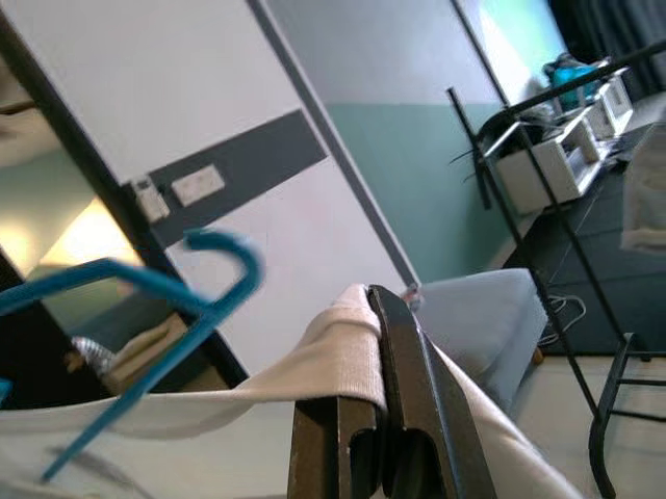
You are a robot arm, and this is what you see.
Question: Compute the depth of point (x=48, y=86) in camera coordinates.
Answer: The camera is 41.2 inches from point (x=48, y=86).

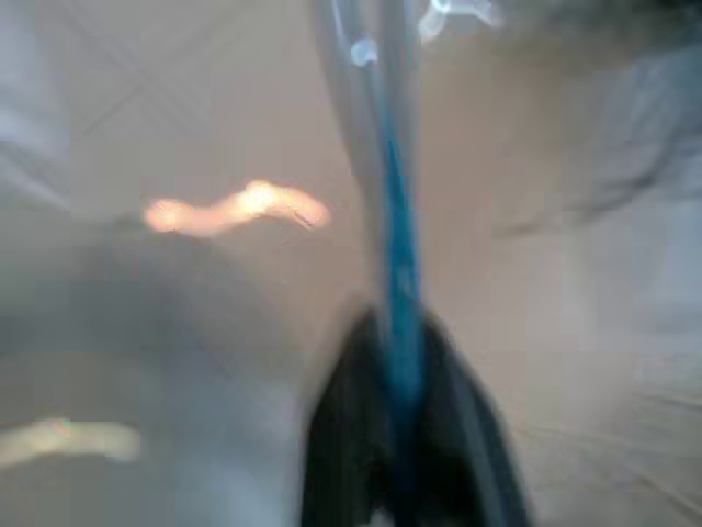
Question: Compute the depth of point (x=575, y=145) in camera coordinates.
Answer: The camera is 33.8 inches from point (x=575, y=145).

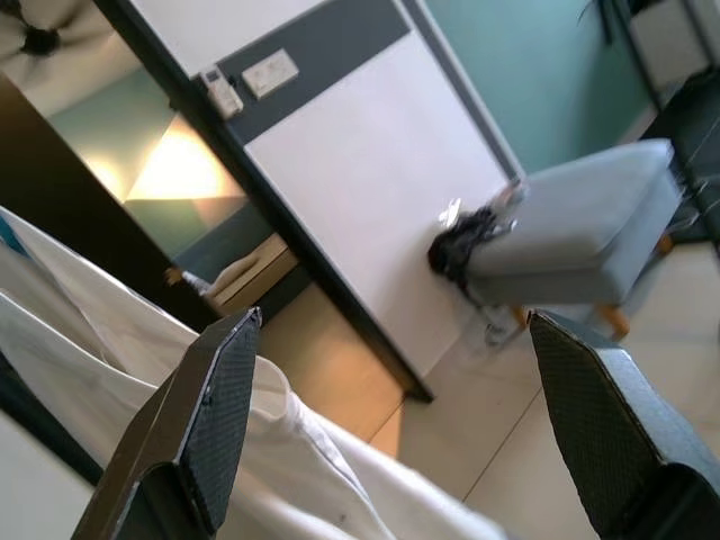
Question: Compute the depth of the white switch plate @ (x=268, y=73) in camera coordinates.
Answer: The camera is 47.5 inches from the white switch plate @ (x=268, y=73).

